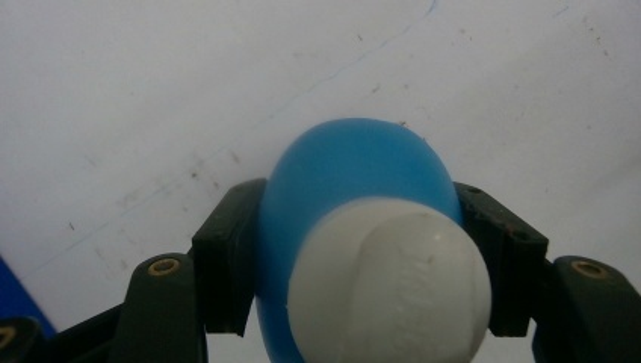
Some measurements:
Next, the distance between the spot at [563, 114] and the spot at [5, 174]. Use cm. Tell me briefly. ~41.0 centimetres
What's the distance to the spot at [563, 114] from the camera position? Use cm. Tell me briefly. It's 24.8 centimetres away.
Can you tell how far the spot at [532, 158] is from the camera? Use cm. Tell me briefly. Looks like 24.7 centimetres.
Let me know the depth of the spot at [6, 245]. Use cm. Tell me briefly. Around 23.2 centimetres.
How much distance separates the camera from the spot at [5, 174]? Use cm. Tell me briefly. It's 23.0 centimetres away.
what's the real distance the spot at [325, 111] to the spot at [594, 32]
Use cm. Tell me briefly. approx 21.4 centimetres
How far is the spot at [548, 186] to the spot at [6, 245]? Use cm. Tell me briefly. Roughly 39.9 centimetres in a straight line.
